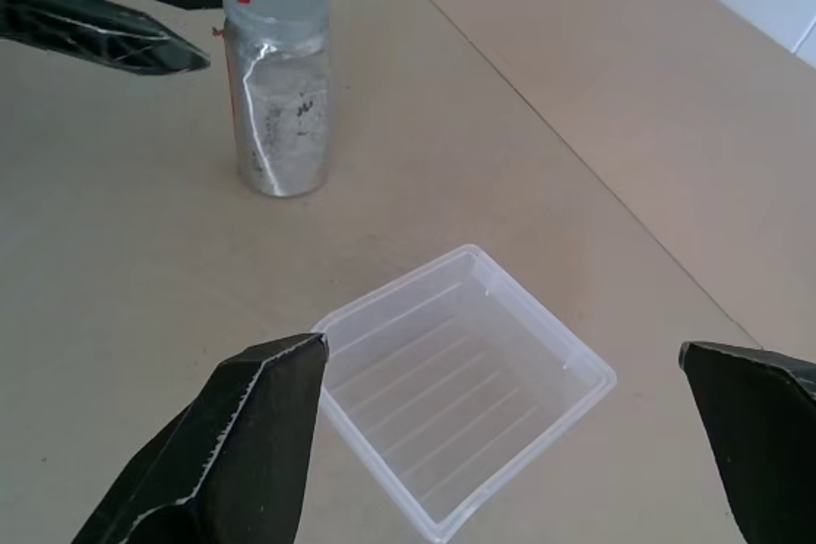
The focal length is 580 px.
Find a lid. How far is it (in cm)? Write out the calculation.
Pixel: (281, 9)
Edges: (224, 8), (326, 8)
Size in pixels = 326 - 224 = 102 px
Physical size ≈ 4.8 cm
Depth = focal length · physical size / size in pixels = 580 · 4.8 / 102 = 27.3 cm
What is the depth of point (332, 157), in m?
0.37
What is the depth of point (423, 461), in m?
0.25
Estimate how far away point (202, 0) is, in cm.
31.7
